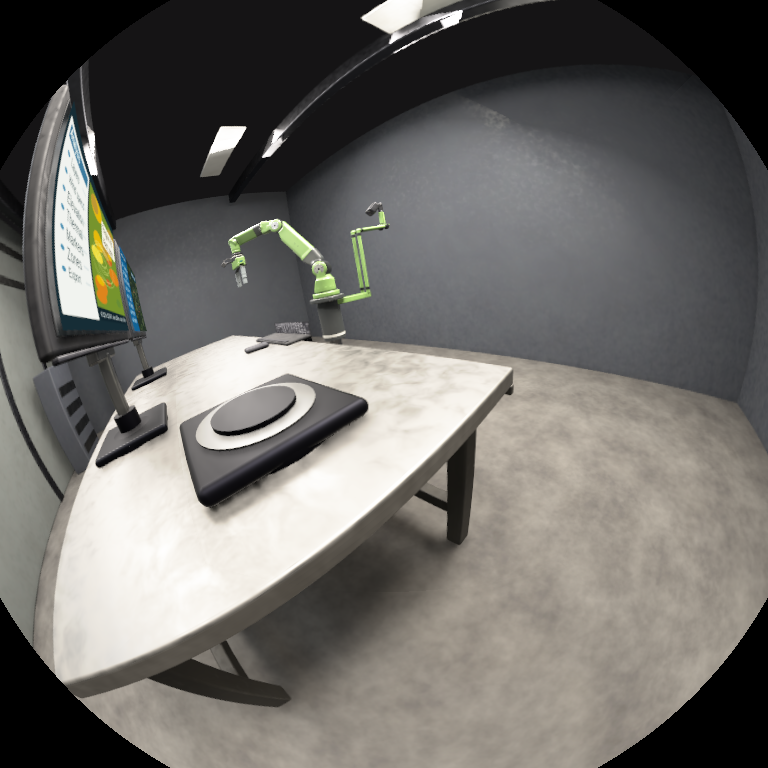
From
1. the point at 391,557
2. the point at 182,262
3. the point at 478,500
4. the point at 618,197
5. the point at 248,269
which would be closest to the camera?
the point at 391,557

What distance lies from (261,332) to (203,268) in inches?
65.18

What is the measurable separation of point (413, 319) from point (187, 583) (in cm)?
346.6

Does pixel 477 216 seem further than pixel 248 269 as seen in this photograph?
No

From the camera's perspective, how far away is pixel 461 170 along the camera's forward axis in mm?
2083

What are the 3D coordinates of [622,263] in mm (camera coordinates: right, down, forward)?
(2079, -1050, 1467)

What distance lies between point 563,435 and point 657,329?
155.4cm

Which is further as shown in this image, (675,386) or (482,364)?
(675,386)

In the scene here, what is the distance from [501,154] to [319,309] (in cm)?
245.8

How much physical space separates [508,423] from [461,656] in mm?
1397

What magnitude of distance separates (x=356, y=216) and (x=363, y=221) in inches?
6.76

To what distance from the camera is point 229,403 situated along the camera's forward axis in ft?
1.777

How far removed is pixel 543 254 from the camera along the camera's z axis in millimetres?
1980

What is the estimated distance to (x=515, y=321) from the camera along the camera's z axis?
97.58 inches

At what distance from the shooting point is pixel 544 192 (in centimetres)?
167.3

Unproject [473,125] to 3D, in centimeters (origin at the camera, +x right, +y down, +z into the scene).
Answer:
(93.2, -269.2, 170.0)

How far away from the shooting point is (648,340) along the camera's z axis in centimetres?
152.1

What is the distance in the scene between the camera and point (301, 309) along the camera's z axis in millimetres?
5075

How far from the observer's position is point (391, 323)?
371.8cm

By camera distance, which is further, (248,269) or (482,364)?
(248,269)

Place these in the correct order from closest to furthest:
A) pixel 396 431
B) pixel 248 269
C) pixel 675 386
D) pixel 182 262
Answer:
pixel 396 431 → pixel 675 386 → pixel 182 262 → pixel 248 269

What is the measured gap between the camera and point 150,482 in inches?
14.44

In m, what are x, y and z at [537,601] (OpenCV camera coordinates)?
(0.533, 0.755, 0.587)
